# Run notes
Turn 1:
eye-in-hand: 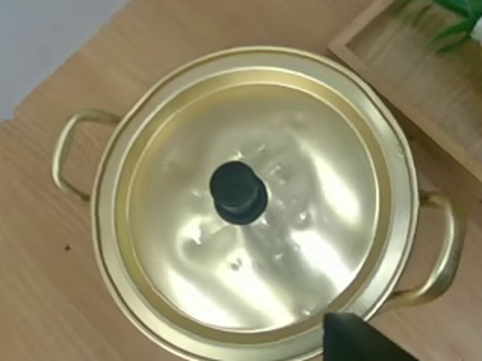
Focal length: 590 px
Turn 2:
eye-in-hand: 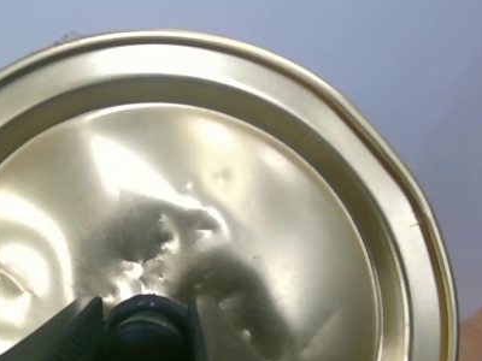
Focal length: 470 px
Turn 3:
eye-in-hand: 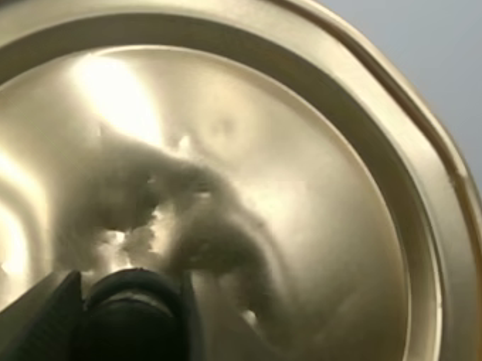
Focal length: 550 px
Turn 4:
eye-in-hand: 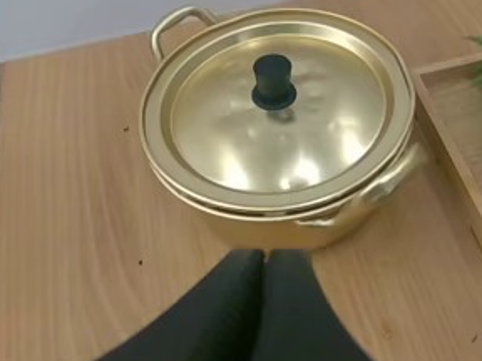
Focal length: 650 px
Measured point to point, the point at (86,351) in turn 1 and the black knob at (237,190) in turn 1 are 17 centimetres apart.
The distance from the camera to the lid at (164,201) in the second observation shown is 14 centimetres.
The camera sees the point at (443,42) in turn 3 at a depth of 43 centimetres.
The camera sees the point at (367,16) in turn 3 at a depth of 43 centimetres.
